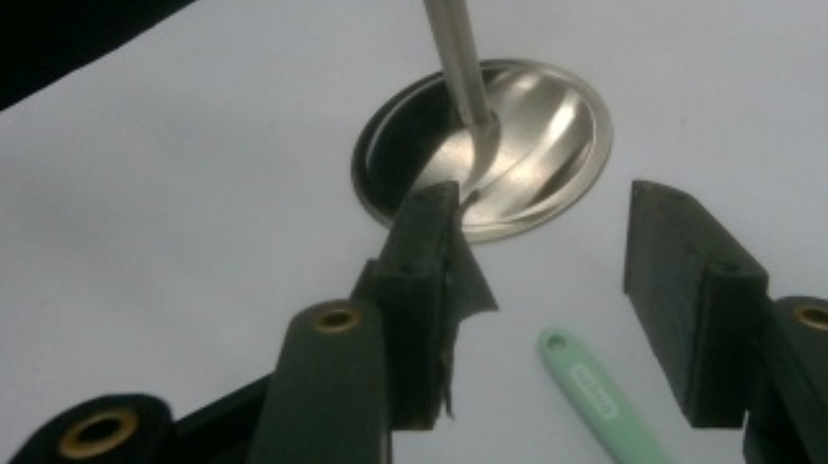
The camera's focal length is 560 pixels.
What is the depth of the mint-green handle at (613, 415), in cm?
20.5
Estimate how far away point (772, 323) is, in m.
0.068
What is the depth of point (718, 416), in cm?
7.6
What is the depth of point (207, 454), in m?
0.063
